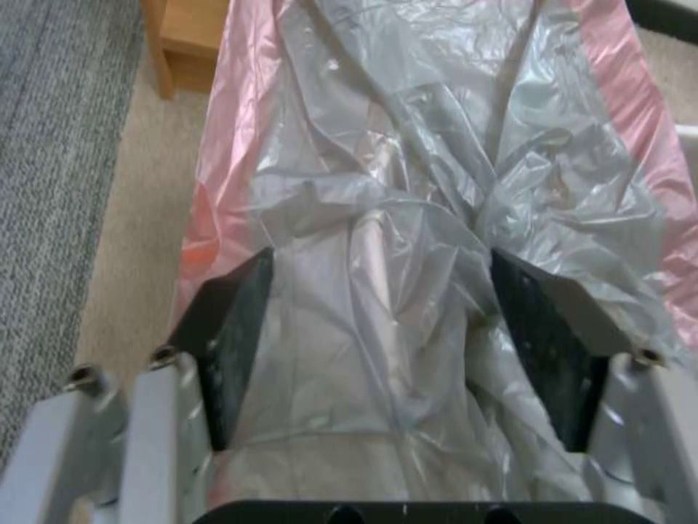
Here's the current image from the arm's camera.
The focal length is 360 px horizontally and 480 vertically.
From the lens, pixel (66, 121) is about 38.9 centimetres away.
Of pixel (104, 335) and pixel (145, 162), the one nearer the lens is pixel (104, 335).
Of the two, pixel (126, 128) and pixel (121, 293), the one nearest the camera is pixel (121, 293).
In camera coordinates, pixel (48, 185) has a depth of 36.2 centimetres.
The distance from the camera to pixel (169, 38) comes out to 37.2 centimetres.
